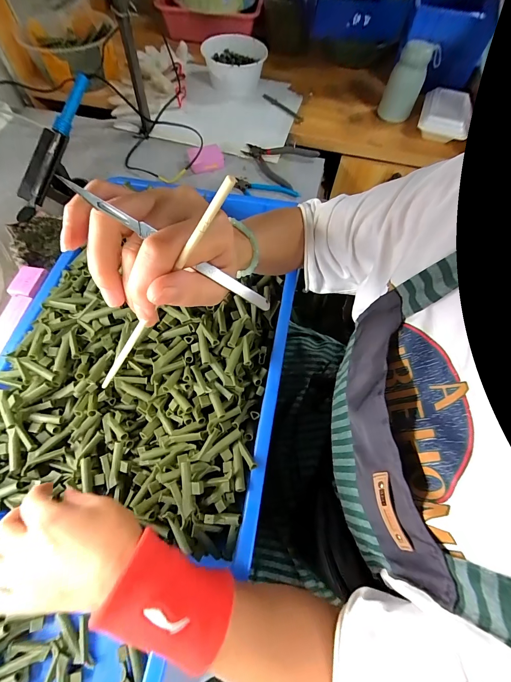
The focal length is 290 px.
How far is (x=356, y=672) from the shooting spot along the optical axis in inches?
8.91

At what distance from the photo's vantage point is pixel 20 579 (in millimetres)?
233

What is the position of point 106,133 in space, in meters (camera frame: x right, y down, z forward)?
(-0.393, -0.548, 0.769)

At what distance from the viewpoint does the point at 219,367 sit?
373 millimetres

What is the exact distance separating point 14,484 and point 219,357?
0.276 m

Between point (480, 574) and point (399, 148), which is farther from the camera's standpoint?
point (399, 148)

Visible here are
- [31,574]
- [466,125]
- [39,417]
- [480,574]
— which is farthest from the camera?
[466,125]

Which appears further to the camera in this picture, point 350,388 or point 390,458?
point 350,388

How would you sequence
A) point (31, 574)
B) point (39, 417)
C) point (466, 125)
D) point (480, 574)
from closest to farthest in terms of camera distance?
point (480, 574)
point (31, 574)
point (39, 417)
point (466, 125)

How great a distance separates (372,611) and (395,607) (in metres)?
0.021

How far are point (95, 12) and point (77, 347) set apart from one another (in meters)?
1.195

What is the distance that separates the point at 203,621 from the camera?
0.219 m

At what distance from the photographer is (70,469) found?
36.8 cm

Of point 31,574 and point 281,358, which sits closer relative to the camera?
point 31,574

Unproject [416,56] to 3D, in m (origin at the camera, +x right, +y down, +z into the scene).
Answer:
(0.367, -0.649, 0.667)

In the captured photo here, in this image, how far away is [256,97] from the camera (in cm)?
80.3

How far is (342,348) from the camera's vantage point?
62.7 centimetres

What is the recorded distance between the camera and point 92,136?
78.5 centimetres

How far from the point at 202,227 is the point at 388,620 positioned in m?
0.320

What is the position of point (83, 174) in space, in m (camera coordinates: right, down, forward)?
(-0.422, -0.409, 0.718)

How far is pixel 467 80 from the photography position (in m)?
0.752

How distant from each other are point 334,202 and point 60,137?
1.787 feet
